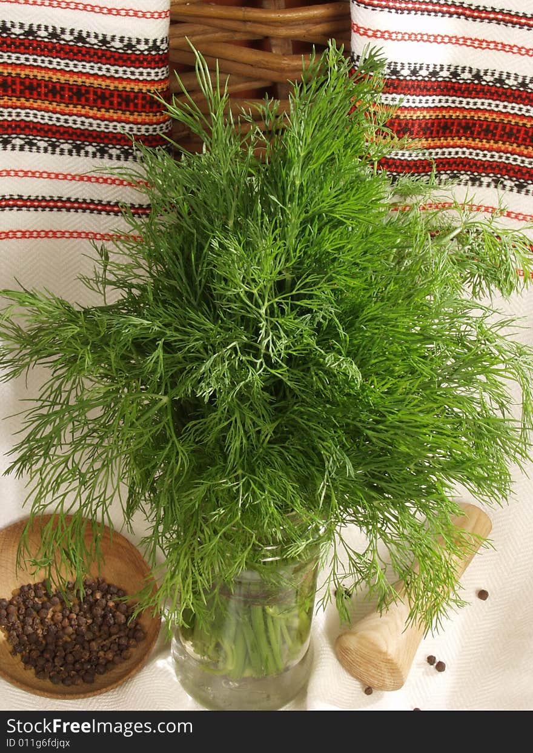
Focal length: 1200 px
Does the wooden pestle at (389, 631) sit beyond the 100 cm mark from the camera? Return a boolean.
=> false
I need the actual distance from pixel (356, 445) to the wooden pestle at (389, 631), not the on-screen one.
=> 15 cm
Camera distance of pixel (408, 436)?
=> 53 cm
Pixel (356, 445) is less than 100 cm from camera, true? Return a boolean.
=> true
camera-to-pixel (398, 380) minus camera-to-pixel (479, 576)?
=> -19 cm
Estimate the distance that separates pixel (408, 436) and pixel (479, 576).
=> 22 cm
